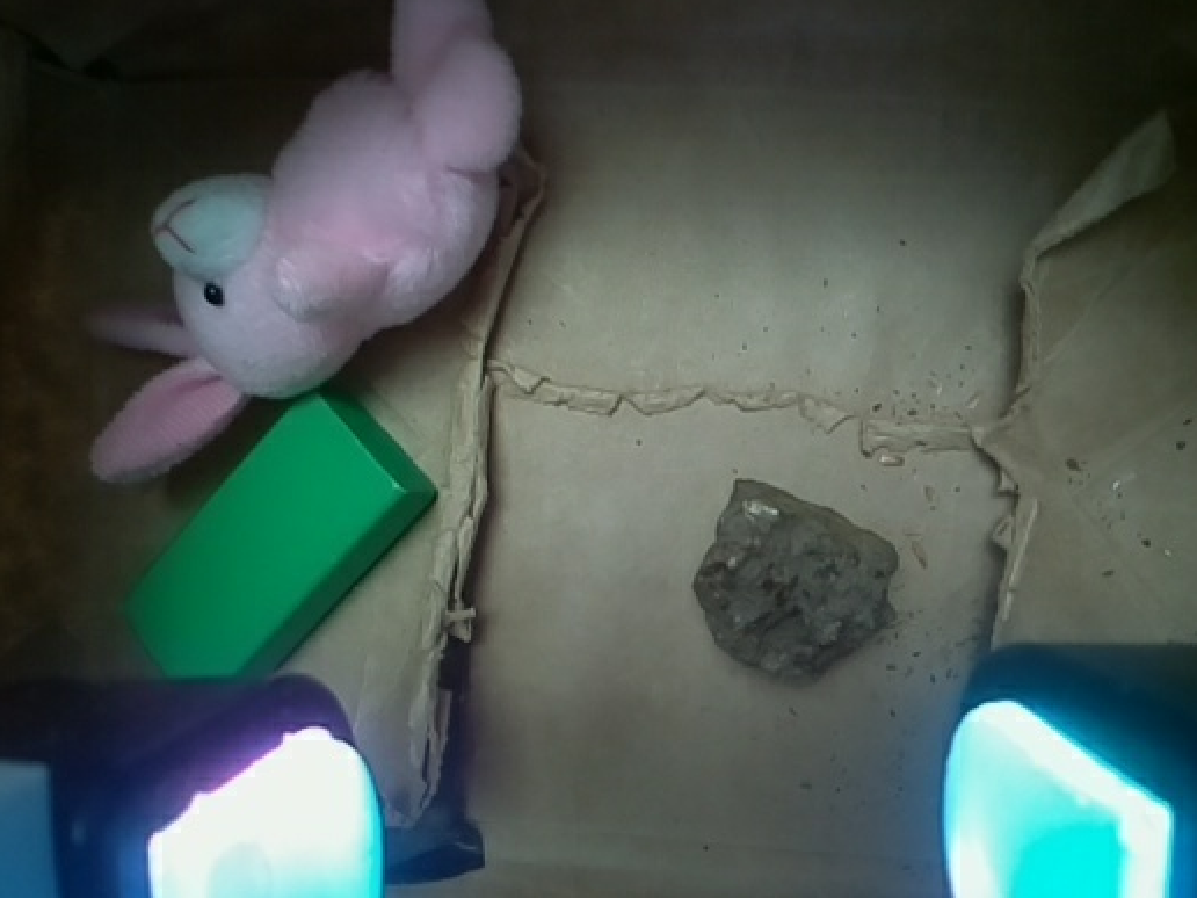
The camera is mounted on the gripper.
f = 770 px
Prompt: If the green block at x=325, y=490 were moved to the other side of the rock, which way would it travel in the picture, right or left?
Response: right

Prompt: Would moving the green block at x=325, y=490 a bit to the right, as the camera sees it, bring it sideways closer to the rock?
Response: yes

